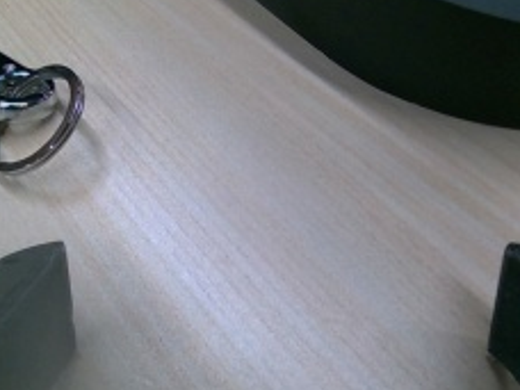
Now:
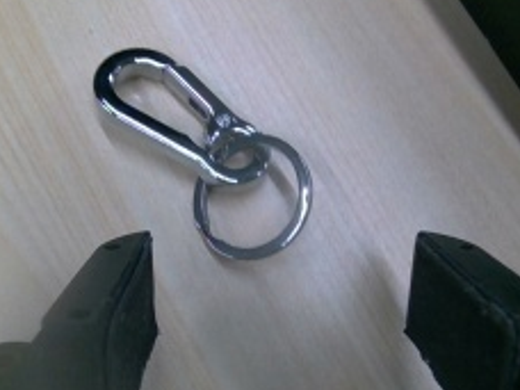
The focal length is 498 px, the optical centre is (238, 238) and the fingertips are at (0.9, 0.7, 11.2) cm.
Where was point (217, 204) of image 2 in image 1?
[10, 143]
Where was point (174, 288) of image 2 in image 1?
out of view
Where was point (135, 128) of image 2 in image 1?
out of view
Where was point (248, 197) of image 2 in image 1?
[38, 129]
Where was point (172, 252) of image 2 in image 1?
out of view
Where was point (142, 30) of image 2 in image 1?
out of view
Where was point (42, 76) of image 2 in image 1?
out of view
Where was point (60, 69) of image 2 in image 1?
out of view
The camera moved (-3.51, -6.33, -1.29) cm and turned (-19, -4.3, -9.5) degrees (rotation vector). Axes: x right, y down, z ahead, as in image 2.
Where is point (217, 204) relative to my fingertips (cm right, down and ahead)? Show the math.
Same point in image 1: (10, 143)
Lens distortion: small
With the camera's turn undone = (10, 143) rotated by (19, 4.3, 9.5) degrees = (60, -80)
Parallax in y = -80 - 204 = -284 px
Pixels from centre = -80 - 238 = -318 px
Depth = (focal length * move down - pixels from centre * move ahead) / parallax = (498 * (-6.33) - (-318) * (-1.29)) / (-284) = (-3152.34 - 410.22) / (-284) = -3562.56 / (-284) = 12.5 cm
Right of the camera = (x - centre x) * depth / focal length = (217 - 238) * 12.5 / 498 = -0.5 cm
Down from the camera = (y - centre y) * depth / focal length = (204 - 238) * 12.5 / 498 = -0.9 cm
From the fingertips = (right, down, depth) - fingertips = (-0.5, -0.9, 12.5) - (0.9, 0.7, 11.2) = (-1.4, -1.6, 1.3) cm
Between the fingers? no
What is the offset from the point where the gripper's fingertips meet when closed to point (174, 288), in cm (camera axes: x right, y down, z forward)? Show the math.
Same point in image 1: out of view, so can't triangulate
Depth by eye ≈ 12.2 cm
Right of the camera = (x - centre x) * depth / focal length = (174 - 238) * 12.2 / 498 = -1.6 cm
Down from the camera = (y - centre y) * depth / focal length = (288 - 238) * 12.2 / 498 = 1.2 cm
From the fingertips = (right, down, depth) - fingertips = (-1.6, 1.2, 12.2) - (0.9, 0.7, 11.2) = (-2.5, 0.5, 1.0) cm
Between the fingers? maybe
